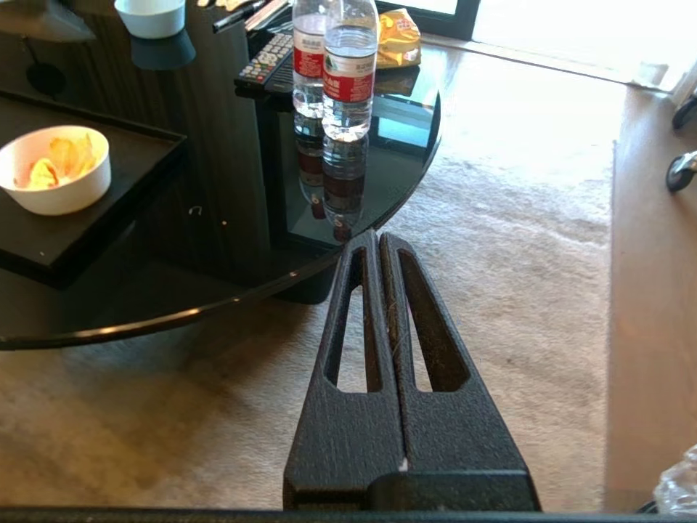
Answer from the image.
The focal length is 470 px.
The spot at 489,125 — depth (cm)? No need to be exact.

Roughly 149 cm.

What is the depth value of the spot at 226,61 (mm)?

Roughly 791 mm.

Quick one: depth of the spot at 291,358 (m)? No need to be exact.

Roughly 0.90 m.

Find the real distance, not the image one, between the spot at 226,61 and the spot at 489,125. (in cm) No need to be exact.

Roughly 96 cm.

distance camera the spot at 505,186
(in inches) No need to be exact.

Roughly 51 in.

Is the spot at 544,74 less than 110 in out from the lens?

Yes.

